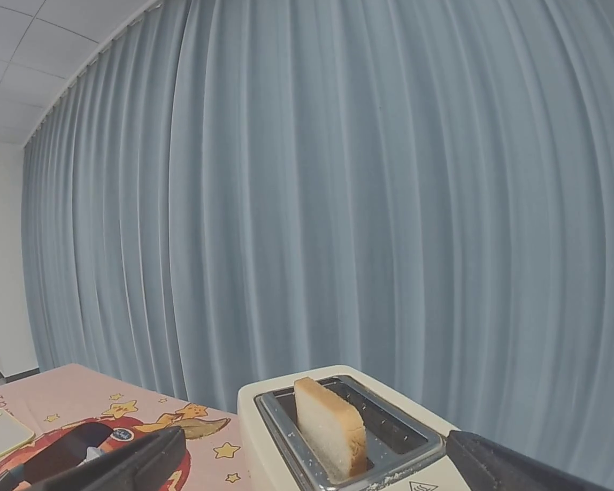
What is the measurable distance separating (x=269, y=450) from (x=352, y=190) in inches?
29.14

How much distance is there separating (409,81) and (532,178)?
0.442 metres

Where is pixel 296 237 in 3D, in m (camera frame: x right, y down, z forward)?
(-0.033, -0.025, 0.891)

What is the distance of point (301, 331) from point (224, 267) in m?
0.400

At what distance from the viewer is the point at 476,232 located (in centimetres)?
70.6

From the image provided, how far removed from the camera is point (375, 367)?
0.773 meters

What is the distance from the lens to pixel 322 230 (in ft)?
2.847

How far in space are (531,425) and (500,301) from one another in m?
0.449

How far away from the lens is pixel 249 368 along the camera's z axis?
1.031m

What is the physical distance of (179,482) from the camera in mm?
264

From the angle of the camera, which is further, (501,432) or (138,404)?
(501,432)

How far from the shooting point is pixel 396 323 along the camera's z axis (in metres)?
0.763

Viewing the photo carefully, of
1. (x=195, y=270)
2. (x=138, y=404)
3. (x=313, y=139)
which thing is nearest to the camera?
(x=138, y=404)

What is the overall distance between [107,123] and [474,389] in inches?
91.51

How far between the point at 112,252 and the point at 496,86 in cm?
188.5

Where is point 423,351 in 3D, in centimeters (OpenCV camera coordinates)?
(33.0, 29.1, 70.1)

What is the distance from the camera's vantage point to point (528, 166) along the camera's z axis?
0.655 meters

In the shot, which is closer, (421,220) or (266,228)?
(421,220)

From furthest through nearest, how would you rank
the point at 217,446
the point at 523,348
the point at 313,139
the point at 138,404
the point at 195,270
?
the point at 195,270 → the point at 313,139 → the point at 523,348 → the point at 138,404 → the point at 217,446

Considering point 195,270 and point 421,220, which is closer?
point 421,220

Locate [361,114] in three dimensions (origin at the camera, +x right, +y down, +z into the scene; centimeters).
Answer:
(16.3, -41.3, 83.6)

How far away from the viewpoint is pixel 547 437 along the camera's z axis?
0.582 m

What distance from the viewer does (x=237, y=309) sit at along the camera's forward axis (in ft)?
3.435
